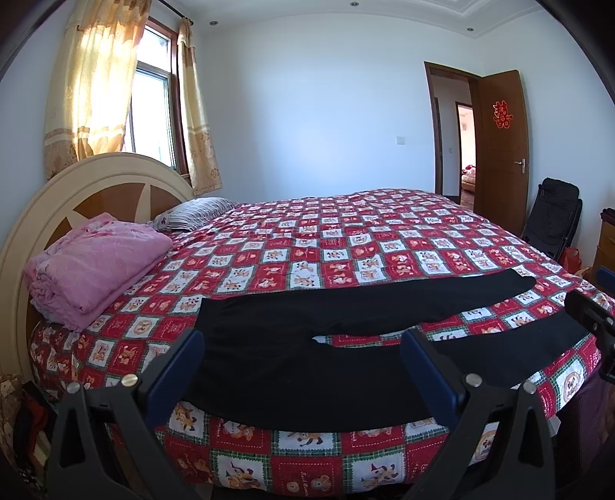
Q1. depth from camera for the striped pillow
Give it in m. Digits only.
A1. 1.23

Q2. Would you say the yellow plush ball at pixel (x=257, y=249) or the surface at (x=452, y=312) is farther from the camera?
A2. No yellow plush ball in view

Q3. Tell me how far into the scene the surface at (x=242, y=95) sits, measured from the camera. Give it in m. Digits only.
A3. 1.99

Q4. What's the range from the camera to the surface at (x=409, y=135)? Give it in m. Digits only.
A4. 2.09

